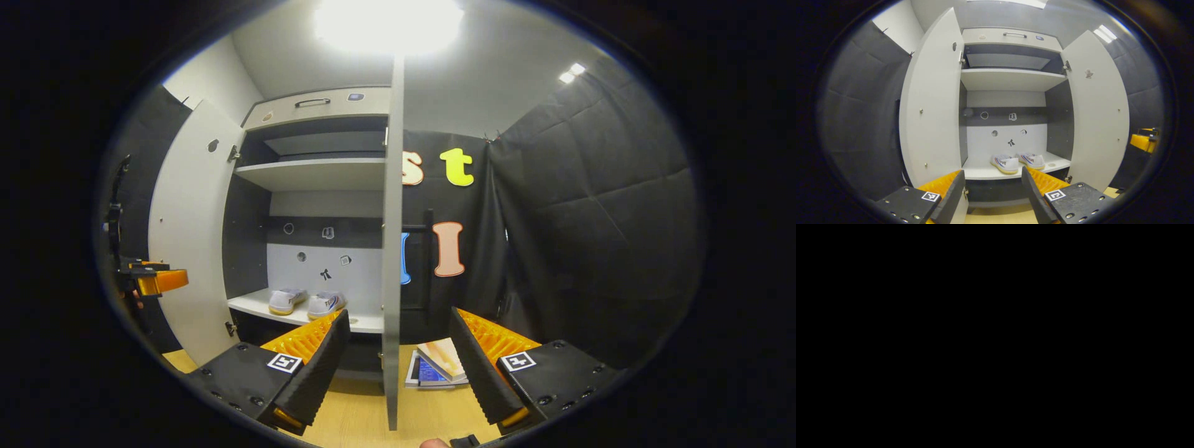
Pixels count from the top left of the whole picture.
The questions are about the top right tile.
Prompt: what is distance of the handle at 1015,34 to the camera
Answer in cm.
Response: 45.5 cm

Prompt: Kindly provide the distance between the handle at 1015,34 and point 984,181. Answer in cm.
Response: 89.2 cm

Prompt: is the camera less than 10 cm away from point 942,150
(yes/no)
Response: no

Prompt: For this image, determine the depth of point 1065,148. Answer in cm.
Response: 47.1 cm

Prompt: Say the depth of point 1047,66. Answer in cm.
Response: 61.9 cm

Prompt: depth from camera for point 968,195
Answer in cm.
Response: 47.4 cm

